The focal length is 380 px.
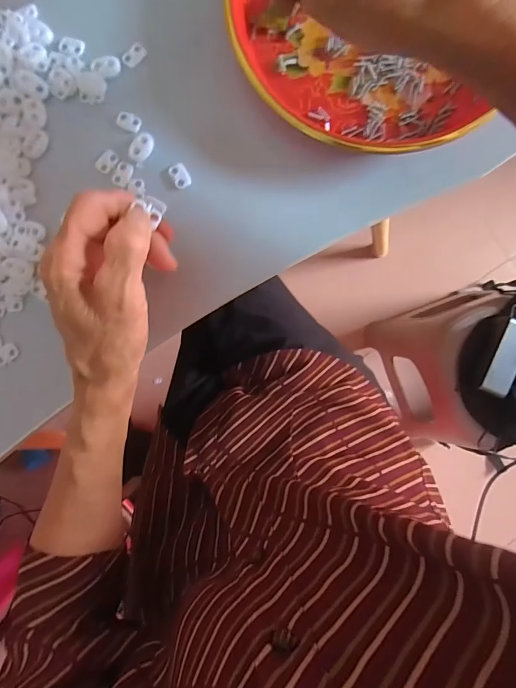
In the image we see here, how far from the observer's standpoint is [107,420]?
242 millimetres

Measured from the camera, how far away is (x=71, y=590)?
26.4cm

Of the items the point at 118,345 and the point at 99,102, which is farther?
the point at 99,102

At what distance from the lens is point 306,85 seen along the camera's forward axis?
10.99 inches

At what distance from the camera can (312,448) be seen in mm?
387

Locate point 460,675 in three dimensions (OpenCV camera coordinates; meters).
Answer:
(0.083, 0.137, 0.156)

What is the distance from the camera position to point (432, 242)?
0.985 meters

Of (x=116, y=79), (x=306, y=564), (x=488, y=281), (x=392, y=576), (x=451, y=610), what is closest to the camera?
(x=451, y=610)

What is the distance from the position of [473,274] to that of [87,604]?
1.084 metres

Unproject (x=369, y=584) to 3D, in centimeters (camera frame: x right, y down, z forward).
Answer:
(6.2, 13.5, 21.3)

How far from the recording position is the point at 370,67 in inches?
10.81

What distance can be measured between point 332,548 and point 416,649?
0.253 ft

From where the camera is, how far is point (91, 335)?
0.209 meters

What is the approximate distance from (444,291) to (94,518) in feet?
3.327

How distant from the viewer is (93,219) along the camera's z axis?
21.2 cm

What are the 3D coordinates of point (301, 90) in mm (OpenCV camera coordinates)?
(32, -187, 279)

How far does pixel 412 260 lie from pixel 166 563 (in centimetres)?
92.0

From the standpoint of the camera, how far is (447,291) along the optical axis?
1025mm

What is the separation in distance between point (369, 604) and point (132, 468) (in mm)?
308

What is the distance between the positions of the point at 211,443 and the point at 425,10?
361mm

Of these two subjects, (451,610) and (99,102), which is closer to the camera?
(451,610)

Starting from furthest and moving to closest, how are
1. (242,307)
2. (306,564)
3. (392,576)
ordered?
(242,307), (306,564), (392,576)
